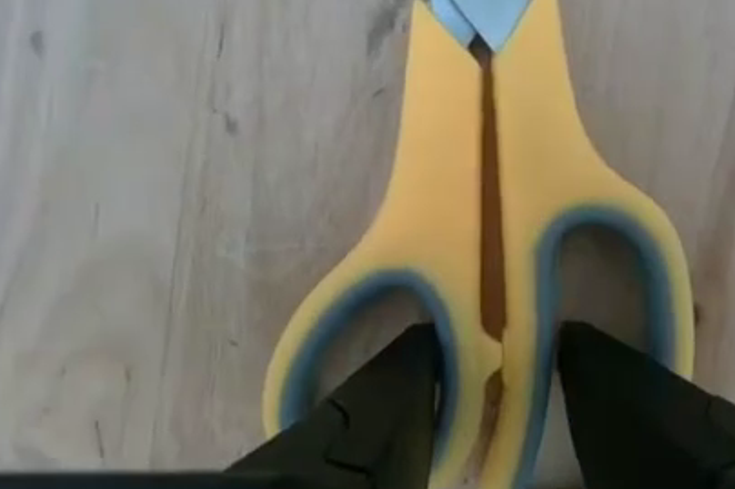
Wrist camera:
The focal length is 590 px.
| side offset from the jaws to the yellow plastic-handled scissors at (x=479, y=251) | left by 4 mm |
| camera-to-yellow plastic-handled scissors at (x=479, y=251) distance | 97 mm |
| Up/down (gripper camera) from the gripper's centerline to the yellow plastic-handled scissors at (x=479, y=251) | up |
